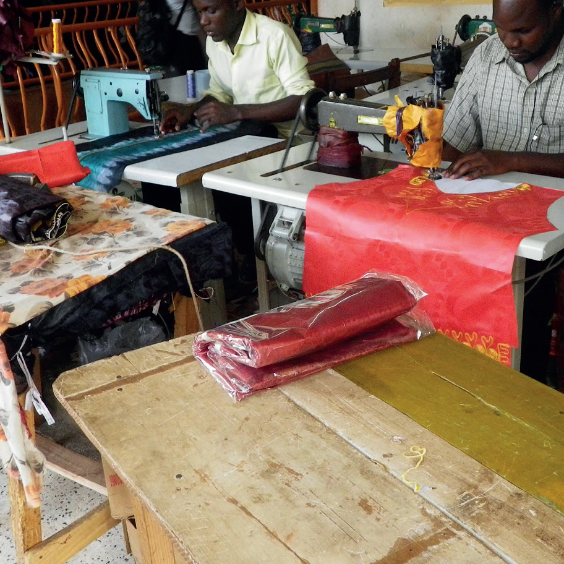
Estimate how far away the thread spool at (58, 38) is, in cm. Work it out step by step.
Edge pixels: (57, 18), (58, 54)
Actual span ≈ 12.3 cm
Apparent span = √((58 - 57)² + (54 - 18)²) = 36 px
Focal length ≈ 710 px
Distance = focal length · actual span / apparent span = 710 · 12.3 / 36 = 242.6 cm
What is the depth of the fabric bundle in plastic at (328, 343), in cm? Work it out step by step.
Edge pixels: (207, 369), (426, 295)
Actual span ≈ 38.2 cm
Apparent span = √((426 - 207)² + (369 - 295)²) = 231 px
Distance = focal length · actual span / apparent span = 710 · 38.2 / 231 = 117.4 cm
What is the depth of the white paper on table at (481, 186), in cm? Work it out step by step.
Edge pixels: (434, 182), (519, 184)
Actual span ≈ 22.5 cm
Apparent span = √((519 - 434)² + (184 - 182)²) = 85 px
Distance = focal length · actual span / apparent span = 710 · 22.5 / 85 = 187.9 cm
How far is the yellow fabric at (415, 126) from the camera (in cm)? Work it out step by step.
Edge pixels: (397, 96), (439, 167)
Actual span ≈ 22.0 cm
Apparent span = √((439 - 397)² + (167 - 96)²) = 82 px
Distance = focal length · actual span / apparent span = 710 · 22.0 / 82 = 190.5 cm
